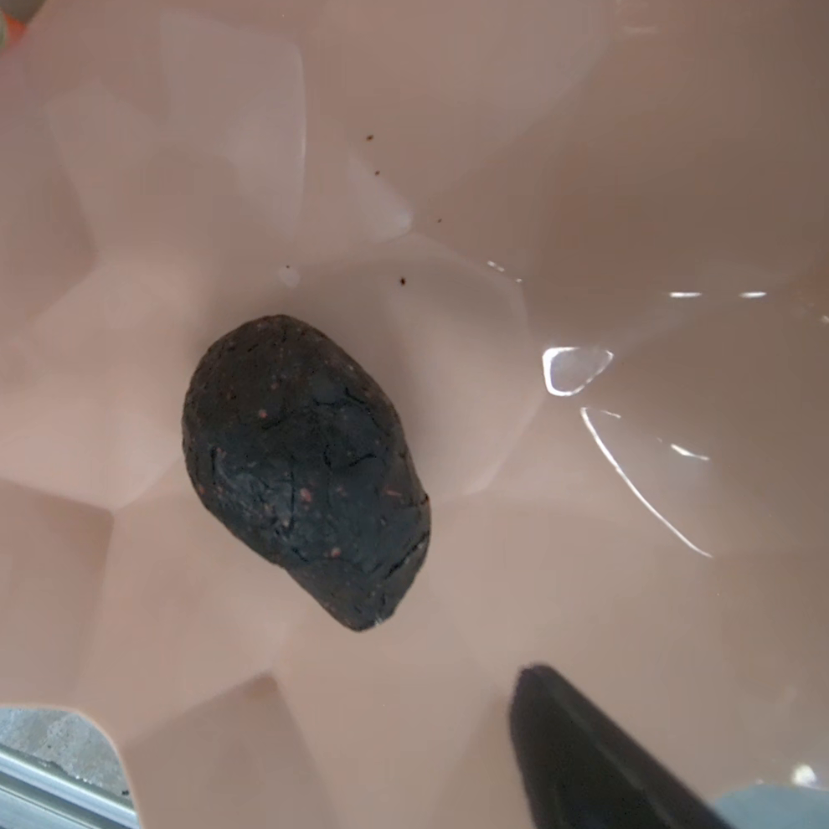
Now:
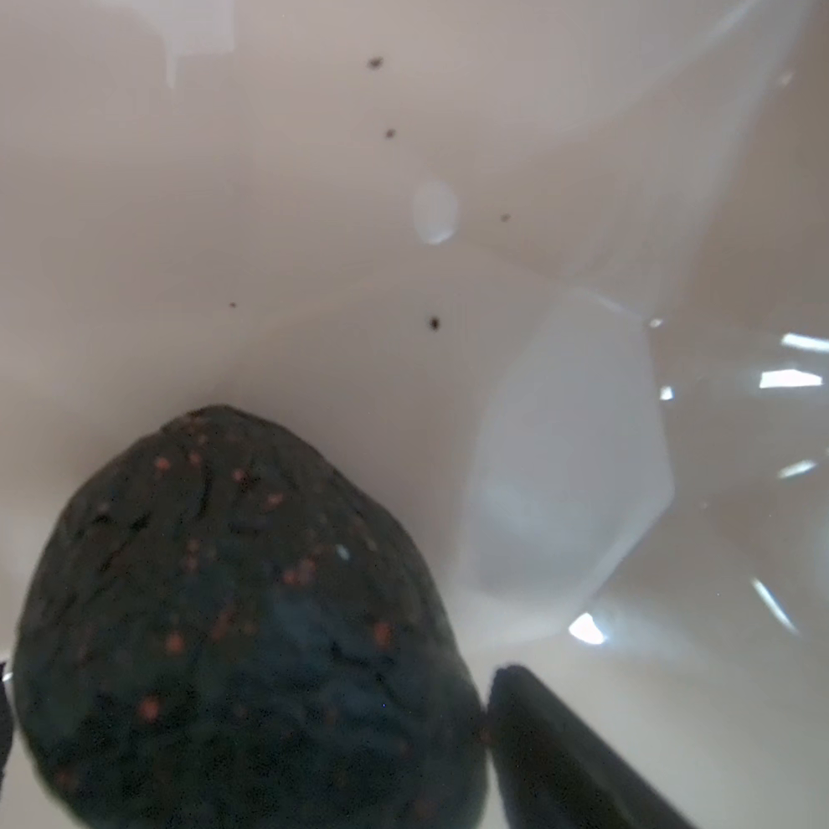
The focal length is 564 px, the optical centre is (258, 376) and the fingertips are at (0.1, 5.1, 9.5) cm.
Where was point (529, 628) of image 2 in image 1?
[465, 486]
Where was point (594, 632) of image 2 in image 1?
[504, 487]
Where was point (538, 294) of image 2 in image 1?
[458, 264]
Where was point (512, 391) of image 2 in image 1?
[448, 324]
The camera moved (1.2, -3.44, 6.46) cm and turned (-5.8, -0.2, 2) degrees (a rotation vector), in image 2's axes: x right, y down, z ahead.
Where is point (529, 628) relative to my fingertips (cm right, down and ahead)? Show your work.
In image 1: (465, 486)
Lens distortion: small
Corrected for the turn = (465, 486) rotated by (5.8, 0.2, -2) degrees = (467, 421)
Disparity in y = 421 − 628 = -207 px
Pixels from centre = 421 − 376 = 45 px
Depth = (focal length × move down − pixels from centre × move ahead) ÷ disparity = (564 × (-3.44) − 45 × 6.46) ÷ (-207) = (-1940.16 − 290.7) ÷ (-207) = -2230.86 ÷ (-207) = 10.8 cm
Right of the camera ≈ 5.2 cm
Down from the camera ≈ 4.5 cm
Offset = (right, down, depth) − fingertips = (5.2, 4.5, 10.8) − (0.1, 5.1, 9.5) = (5.1, -0.6, 1.3) cm
If I closed now, would that point be between the fingertips? no
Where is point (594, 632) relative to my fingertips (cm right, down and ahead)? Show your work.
In image 1: (504, 487)
Lens distortion: small
Corrected for the turn = (504, 487) rotated by (5.8, 0.2, -2) degrees = (506, 420)
Disparity in y = 420 − 632 = -212 px
Pixels from centre = 420 − 376 = 44 px
Depth = (focal length × move down − pixels from centre × move ahead) ÷ disparity = (564 × (-3.44) − 44 × 6.46) ÷ (-212) = (-1940.16 − 284.24) ÷ (-212) = -2224.4 ÷ (-212) = 10.5 cm
Right of the camera ≈ 6.3 cm
Down from the camera ≈ 4.5 cm
Offset = (right, down, depth) − fingertips = (6.3, 4.5, 10.5) − (0.1, 5.1, 9.5) = (6.2, -0.6, 1.0) cm
If I closed now, would that point be between the fingertips? no
